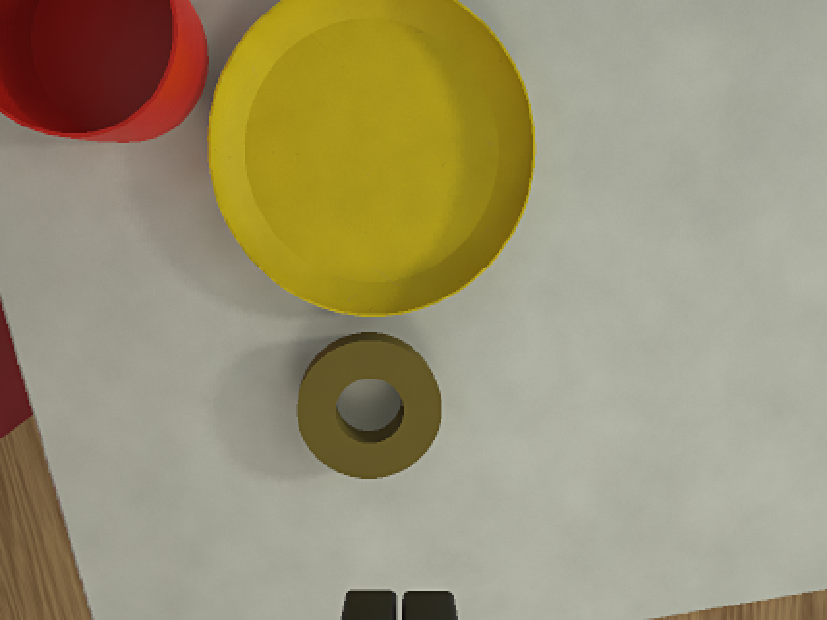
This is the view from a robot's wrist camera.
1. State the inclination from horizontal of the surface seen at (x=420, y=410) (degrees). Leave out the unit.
0
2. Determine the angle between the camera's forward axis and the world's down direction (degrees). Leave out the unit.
11
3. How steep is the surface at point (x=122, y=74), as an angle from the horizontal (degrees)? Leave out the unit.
0
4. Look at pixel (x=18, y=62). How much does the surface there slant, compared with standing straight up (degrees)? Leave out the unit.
2
